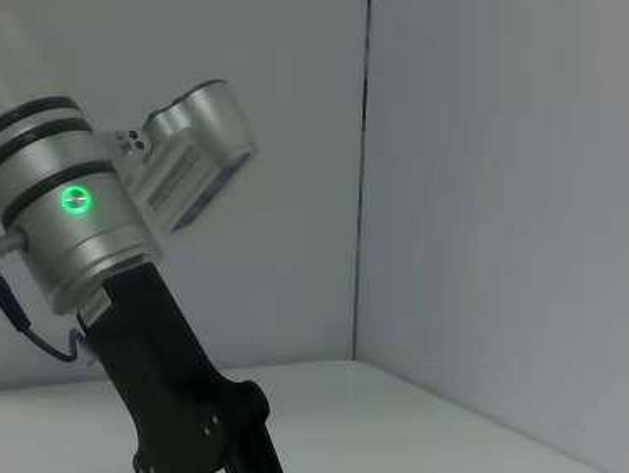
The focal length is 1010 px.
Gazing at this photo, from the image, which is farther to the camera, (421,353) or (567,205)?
(421,353)

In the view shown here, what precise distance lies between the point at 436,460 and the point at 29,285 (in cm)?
38.4

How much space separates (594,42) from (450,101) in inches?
6.89

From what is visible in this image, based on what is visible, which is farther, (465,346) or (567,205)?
(465,346)

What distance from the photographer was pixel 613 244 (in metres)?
0.68

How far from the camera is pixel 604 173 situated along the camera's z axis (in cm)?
68.3

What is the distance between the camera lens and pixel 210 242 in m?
0.93

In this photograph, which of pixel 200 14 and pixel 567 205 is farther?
pixel 200 14

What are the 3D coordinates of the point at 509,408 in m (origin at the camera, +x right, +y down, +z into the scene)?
(0.150, 0.132, 0.780)

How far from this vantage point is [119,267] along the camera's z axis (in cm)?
39.8

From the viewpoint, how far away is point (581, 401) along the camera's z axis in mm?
705

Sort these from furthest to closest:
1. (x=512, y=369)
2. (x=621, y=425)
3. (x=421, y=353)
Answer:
(x=421, y=353), (x=512, y=369), (x=621, y=425)

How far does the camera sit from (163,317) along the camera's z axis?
0.40m

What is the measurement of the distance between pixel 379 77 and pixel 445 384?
29.2 cm

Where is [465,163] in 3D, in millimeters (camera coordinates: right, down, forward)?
(122, -59, 829)

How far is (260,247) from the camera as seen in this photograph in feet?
3.13

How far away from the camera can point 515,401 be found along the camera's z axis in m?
0.77

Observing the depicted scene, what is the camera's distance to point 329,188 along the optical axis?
0.98 metres

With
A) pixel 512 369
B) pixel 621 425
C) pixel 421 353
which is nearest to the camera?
pixel 621 425

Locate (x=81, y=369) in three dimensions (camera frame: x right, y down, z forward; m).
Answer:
(-0.207, 0.118, 0.891)

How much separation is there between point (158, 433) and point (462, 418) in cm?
44.3

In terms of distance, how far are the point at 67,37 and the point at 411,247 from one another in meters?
0.34

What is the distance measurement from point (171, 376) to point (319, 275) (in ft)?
1.94
